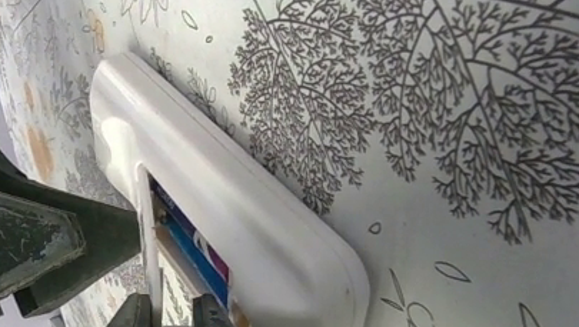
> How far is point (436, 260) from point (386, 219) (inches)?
around 0.5 in
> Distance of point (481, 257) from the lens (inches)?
around 4.2 in
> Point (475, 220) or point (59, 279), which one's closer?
point (475, 220)
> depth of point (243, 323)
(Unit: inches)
around 5.5 in
